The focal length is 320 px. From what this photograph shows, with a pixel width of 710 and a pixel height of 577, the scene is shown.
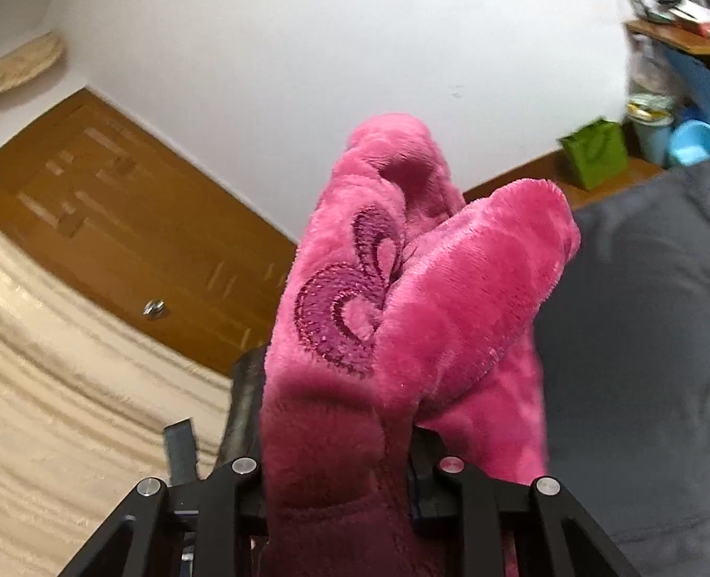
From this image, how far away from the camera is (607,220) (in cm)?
28.6

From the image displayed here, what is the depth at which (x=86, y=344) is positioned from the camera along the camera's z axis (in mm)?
761

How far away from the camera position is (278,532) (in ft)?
0.208

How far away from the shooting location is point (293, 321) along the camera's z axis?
89 mm

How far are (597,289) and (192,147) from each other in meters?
1.727

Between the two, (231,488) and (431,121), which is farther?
(431,121)

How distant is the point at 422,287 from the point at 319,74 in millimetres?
1340

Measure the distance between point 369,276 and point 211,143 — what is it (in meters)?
1.641

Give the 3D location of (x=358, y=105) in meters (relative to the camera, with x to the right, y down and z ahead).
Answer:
(0.021, -0.764, 1.194)

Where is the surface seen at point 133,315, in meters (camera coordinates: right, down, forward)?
(-0.842, 0.086, 1.021)

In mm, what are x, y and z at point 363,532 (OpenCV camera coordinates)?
(2, 60, 64)

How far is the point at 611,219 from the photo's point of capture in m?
0.282

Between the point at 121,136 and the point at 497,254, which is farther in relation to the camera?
the point at 121,136

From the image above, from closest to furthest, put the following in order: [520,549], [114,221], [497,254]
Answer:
[520,549] → [497,254] → [114,221]

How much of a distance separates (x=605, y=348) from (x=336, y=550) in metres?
0.274

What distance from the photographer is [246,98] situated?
1197mm

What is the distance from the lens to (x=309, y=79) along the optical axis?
1.122 metres

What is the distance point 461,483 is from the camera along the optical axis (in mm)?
66

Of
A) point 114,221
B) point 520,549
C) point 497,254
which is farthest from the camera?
point 114,221

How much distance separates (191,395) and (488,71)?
163.7cm

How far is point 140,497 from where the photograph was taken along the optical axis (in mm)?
55

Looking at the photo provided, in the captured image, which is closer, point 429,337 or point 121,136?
point 429,337
